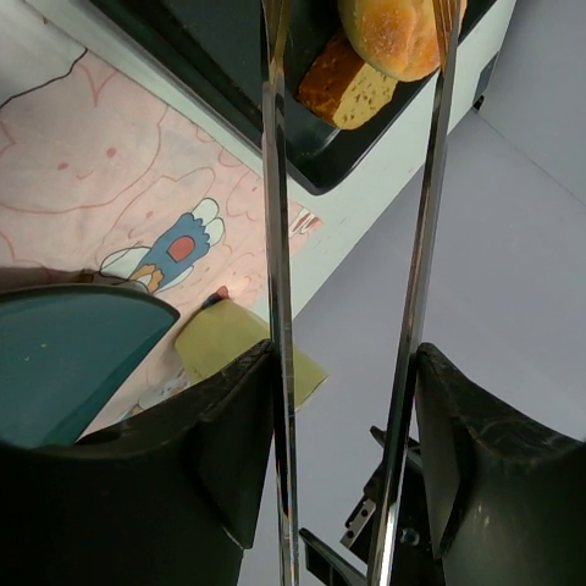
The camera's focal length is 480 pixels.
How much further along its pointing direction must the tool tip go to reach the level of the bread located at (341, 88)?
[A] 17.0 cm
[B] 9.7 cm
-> A
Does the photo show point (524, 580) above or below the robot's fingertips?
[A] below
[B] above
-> A
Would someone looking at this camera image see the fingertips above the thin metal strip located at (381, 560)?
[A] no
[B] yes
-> B
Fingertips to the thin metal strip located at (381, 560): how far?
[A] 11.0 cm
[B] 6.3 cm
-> B
